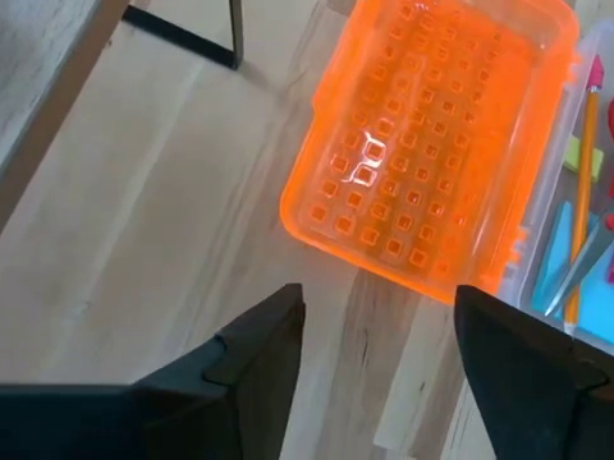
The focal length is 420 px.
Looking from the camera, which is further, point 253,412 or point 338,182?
point 338,182

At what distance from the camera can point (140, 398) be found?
36 mm

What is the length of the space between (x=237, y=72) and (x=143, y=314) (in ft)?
0.513

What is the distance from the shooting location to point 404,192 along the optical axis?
262mm

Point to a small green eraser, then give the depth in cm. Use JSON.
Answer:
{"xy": [596, 164], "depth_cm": 26.9}

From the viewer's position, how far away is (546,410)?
0.210 ft

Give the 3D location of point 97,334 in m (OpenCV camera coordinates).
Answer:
(-0.114, 0.057, 0.238)

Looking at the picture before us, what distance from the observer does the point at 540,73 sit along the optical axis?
0.274m

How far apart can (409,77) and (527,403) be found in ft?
0.803

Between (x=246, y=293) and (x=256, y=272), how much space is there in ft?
0.044

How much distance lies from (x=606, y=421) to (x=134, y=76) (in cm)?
27.8

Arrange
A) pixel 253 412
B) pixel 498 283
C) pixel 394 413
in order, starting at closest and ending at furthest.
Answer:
pixel 253 412
pixel 498 283
pixel 394 413

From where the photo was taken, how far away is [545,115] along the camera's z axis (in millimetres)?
251

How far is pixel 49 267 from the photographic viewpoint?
24.0 centimetres

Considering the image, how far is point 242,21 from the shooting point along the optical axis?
0.269 meters

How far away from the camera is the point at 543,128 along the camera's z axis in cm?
24.8

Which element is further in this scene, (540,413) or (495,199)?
(495,199)

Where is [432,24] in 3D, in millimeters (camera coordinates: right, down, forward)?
(87, -142, 280)
